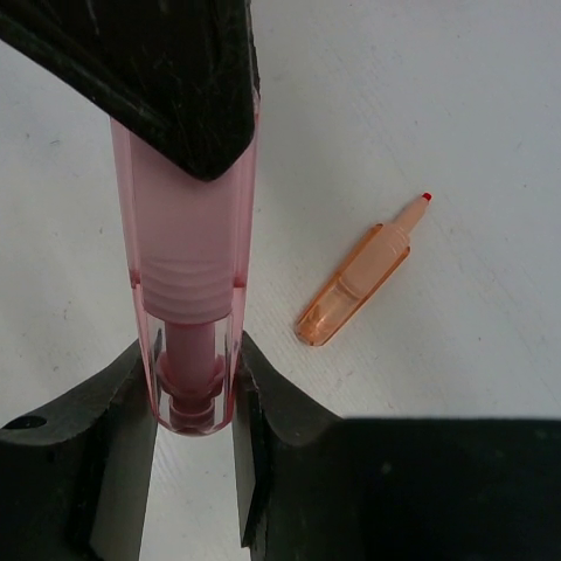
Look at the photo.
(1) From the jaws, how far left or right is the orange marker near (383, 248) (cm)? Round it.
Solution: Right: 10 centimetres.
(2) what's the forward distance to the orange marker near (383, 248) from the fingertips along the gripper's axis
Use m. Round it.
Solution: 0.11 metres.
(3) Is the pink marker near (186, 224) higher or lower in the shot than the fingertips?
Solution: Higher.
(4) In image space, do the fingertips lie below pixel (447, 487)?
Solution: No.
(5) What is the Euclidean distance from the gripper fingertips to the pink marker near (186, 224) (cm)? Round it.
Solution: 7 centimetres.
